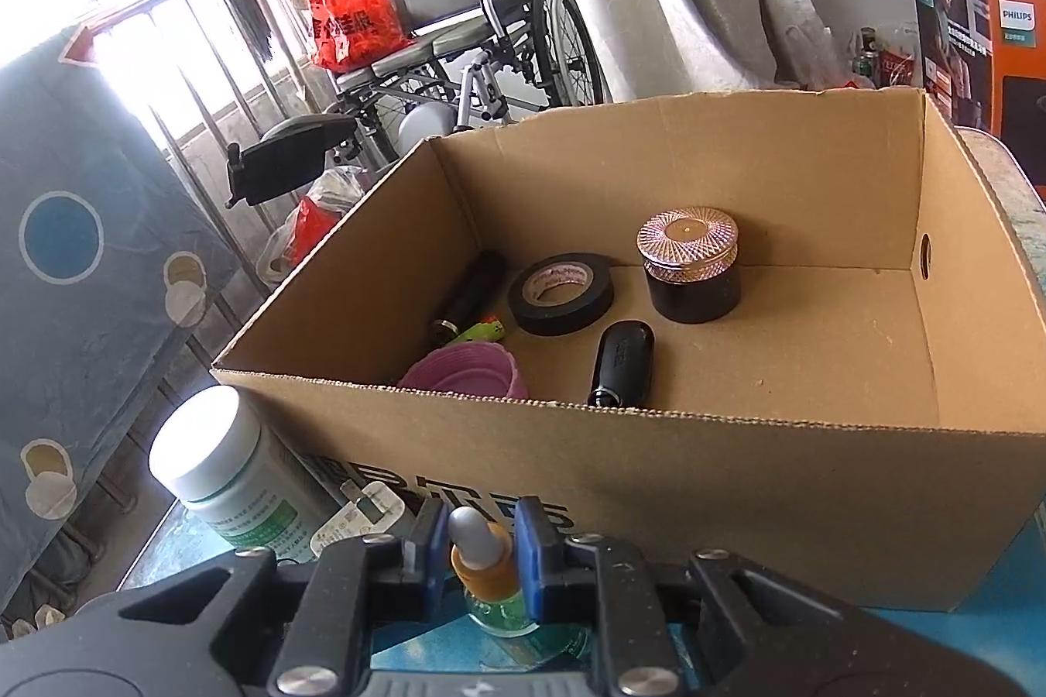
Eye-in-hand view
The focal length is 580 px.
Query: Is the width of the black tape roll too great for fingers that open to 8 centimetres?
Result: no
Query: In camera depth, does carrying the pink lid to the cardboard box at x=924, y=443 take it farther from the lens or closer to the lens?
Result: closer
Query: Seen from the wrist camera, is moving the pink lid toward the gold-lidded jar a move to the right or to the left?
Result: right
